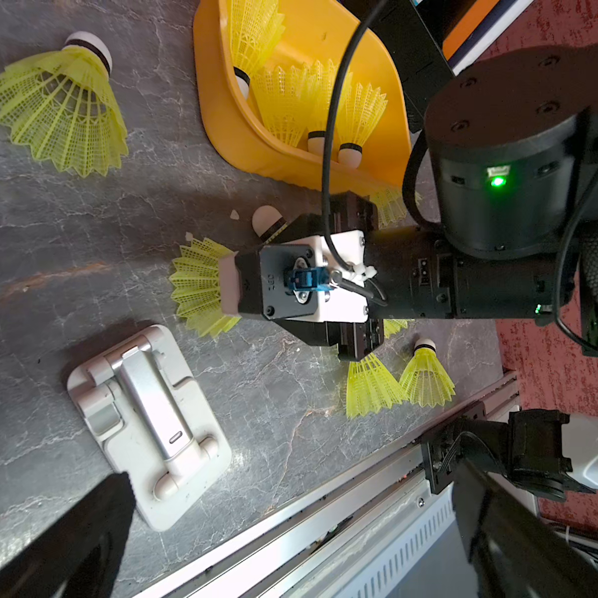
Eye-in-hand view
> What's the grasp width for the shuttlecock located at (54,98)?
about 6.5 cm
